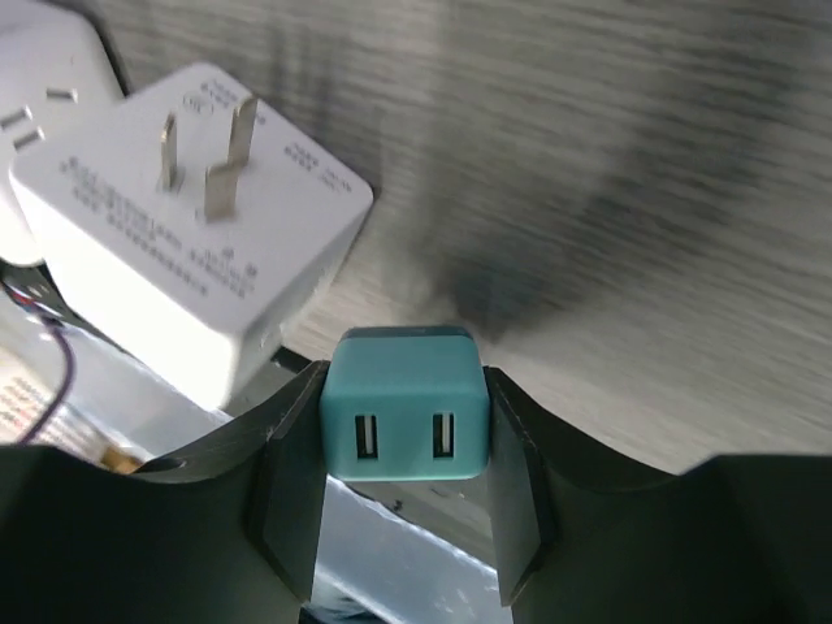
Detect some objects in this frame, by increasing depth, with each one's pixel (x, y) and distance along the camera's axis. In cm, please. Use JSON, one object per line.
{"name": "white plug adapter", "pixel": [190, 222], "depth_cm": 11.4}
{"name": "white plug adapter", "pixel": [56, 73], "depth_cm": 14.1}
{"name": "clear plastic bag", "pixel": [146, 417], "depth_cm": 54.0}

